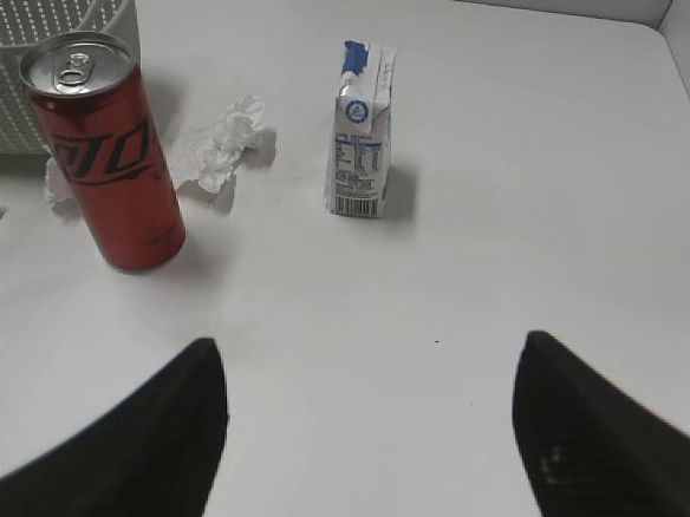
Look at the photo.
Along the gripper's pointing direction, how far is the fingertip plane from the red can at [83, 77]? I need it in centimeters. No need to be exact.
19cm.
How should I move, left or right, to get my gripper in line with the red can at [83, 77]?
Left.
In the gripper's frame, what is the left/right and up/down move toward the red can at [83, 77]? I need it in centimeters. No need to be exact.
13cm to the left, 4cm up.
